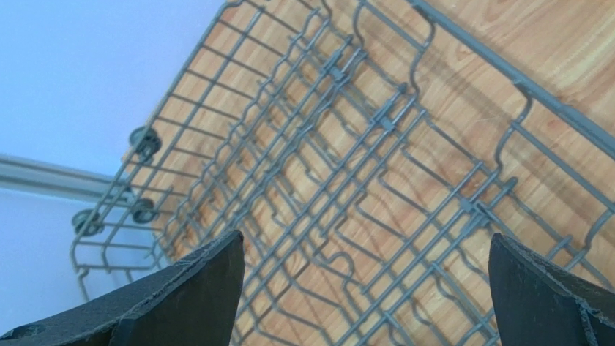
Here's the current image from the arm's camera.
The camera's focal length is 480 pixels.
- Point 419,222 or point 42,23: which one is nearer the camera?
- Point 419,222 sits closer.
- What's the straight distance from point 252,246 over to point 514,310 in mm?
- Estimated: 409 mm.
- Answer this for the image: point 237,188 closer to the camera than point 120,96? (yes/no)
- yes
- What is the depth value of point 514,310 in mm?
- Estimated at 116 mm.
